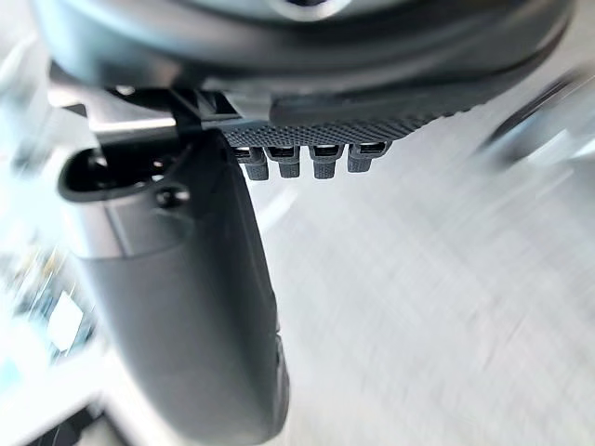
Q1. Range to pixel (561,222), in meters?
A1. ~0.523 m

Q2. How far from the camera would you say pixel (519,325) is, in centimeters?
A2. ~59.7 cm

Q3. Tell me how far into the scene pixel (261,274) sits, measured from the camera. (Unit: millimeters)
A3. ~73 mm

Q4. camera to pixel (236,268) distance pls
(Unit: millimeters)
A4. ~61 mm

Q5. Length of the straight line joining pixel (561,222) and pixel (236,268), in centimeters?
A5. ~67.9 cm

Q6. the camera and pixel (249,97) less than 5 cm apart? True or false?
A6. false

